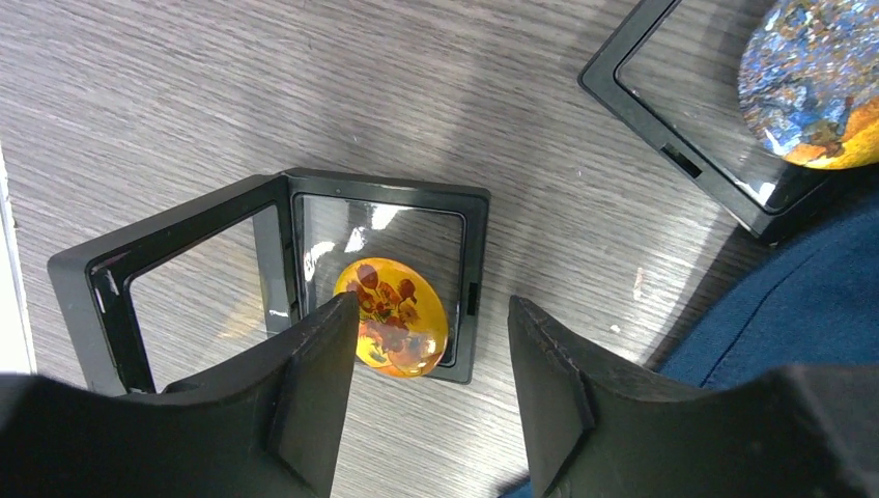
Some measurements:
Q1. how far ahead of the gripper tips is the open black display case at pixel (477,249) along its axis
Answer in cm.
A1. 1.0

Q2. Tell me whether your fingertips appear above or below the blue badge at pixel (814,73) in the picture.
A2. below

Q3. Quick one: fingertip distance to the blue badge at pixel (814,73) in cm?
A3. 11.5

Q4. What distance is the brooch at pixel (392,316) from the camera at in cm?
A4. 14.6

